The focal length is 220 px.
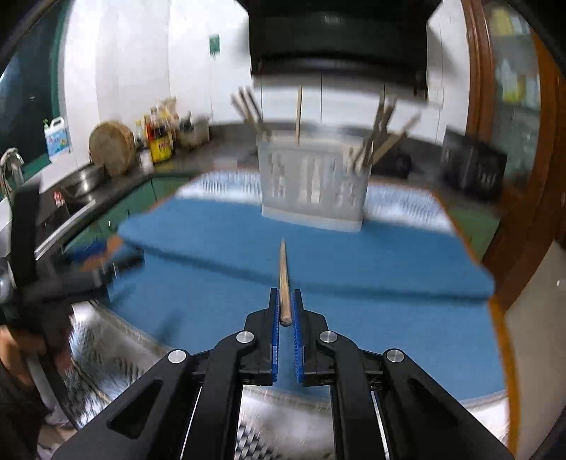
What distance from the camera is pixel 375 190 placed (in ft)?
1.623

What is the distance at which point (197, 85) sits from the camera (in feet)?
3.323

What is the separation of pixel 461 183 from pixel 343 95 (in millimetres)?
710

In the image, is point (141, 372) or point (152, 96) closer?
point (141, 372)

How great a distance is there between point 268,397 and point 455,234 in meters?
0.446

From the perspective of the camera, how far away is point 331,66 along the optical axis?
2.556 feet

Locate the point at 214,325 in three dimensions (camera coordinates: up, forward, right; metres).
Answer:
(-0.099, 0.234, -0.079)

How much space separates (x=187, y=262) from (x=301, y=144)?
0.254m

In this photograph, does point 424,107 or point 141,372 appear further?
point 424,107

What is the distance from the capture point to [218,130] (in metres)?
1.154

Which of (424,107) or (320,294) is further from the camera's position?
(424,107)

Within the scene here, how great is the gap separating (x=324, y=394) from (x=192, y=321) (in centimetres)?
17.1

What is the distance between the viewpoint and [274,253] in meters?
0.324

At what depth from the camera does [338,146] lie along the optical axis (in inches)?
11.51

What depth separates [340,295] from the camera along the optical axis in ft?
0.864

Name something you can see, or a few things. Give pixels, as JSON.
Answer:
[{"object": "wooden chopstick", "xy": [283, 279]}]

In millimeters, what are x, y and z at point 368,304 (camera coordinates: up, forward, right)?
(-80, 249, 108)

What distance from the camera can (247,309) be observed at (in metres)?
0.252
